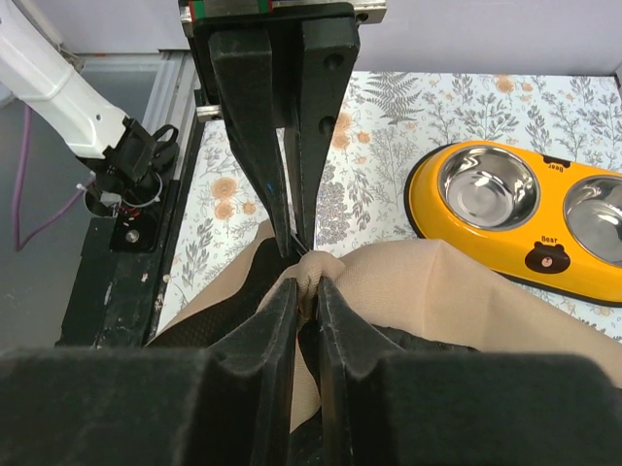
<question>What is the true 3D distance from the point at [585, 143] to the point at [53, 259] in centimeters? Tell me briefly.</question>
<answer>It comes to 84.5 cm.</answer>
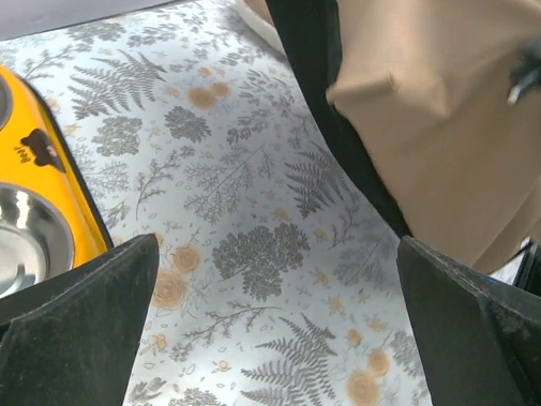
<question>What is the true 3D distance from the point at [153, 222] to the point at [173, 147] in centimeters? Tell me briefly.</question>
<answer>It comes to 11.2 cm.</answer>
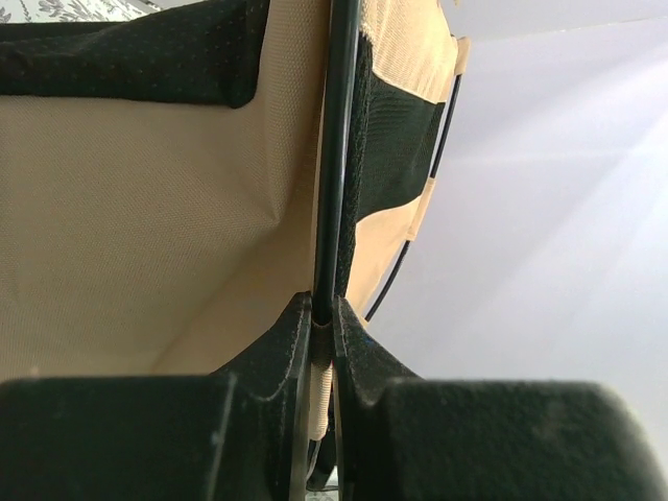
<question>What is the true 3D distance from the point at [419, 325] to the point at [449, 224] in centimeters? Tell me briefly.</question>
<answer>It comes to 23.8 cm.</answer>
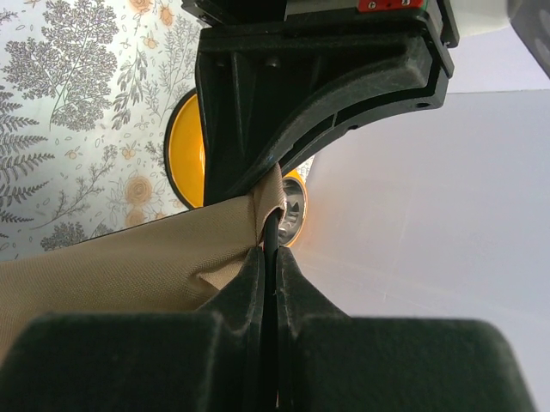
<question>What is the true 3D distance from the point at [195, 224] to the point at [315, 132] in centimeters? Tell me briefly.</question>
<answer>It comes to 7.0 cm.</answer>
